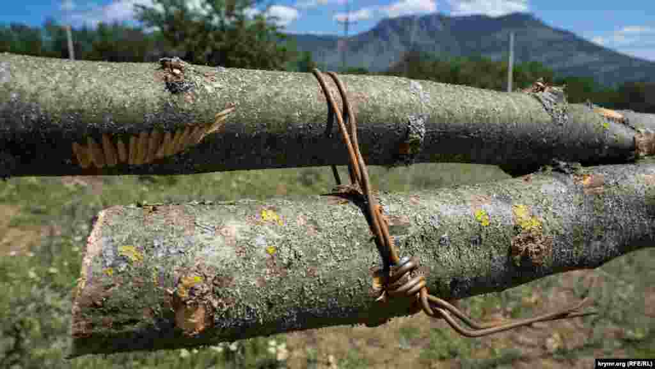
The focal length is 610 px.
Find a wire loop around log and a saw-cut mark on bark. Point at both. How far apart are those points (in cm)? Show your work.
Wire loop around log: pixel (385, 246), depth ≈ 52.1 cm
Saw-cut mark on bark: pixel (144, 144), depth ≈ 50.5 cm
Offset across the image ≈ 22.0 cm
Depth offset = 52.1 − 50.5 = 1.6 cm
Distance = √(offset across the image² + depth offset²) = √(22.0² + 1.6²) = 22.1 cm
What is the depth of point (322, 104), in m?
0.56
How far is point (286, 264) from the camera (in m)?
0.49
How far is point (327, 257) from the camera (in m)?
0.51
